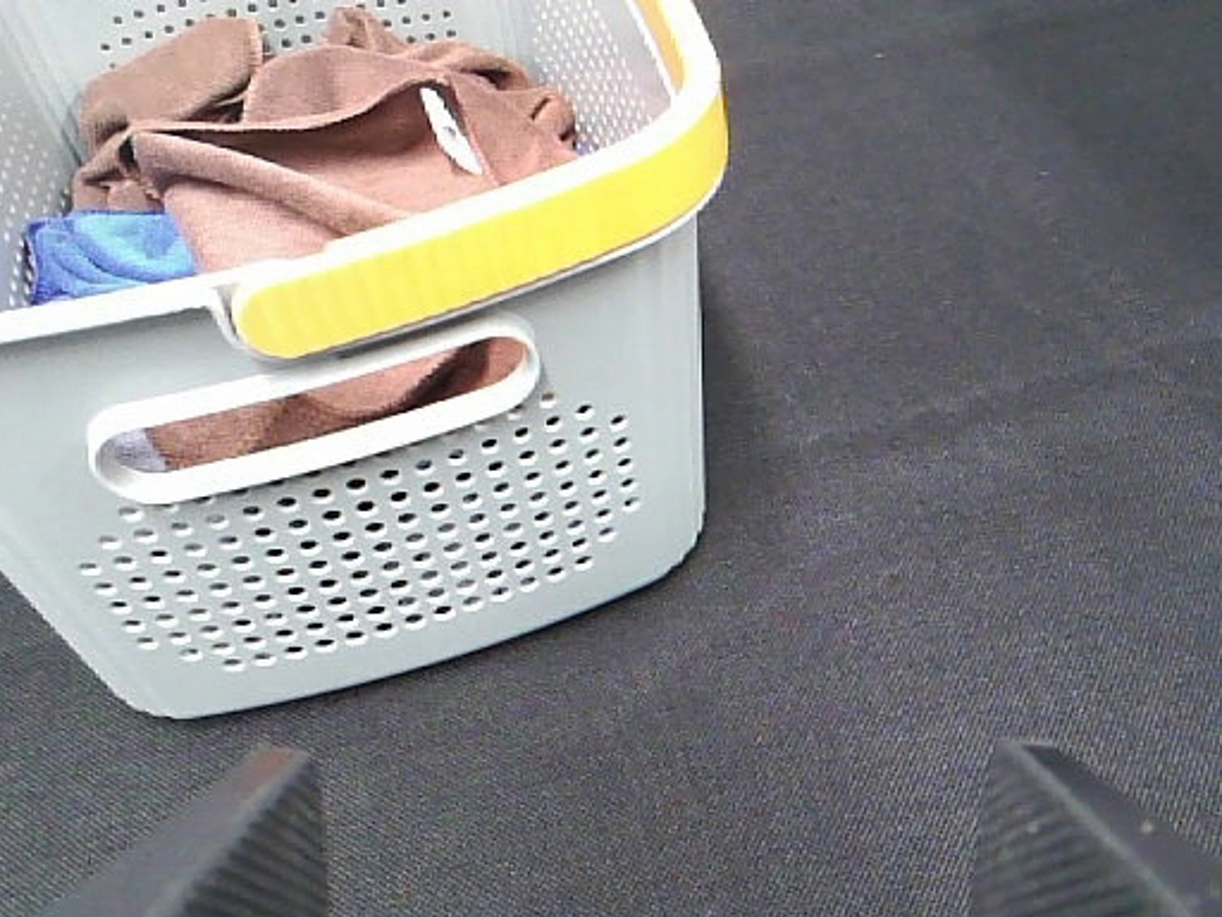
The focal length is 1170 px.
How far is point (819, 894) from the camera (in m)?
0.363
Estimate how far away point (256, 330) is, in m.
0.289
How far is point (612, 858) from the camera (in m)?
0.378
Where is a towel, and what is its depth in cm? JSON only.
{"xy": [330, 158], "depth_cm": 51.5}
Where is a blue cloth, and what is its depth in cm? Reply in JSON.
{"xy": [99, 254], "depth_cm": 48.2}
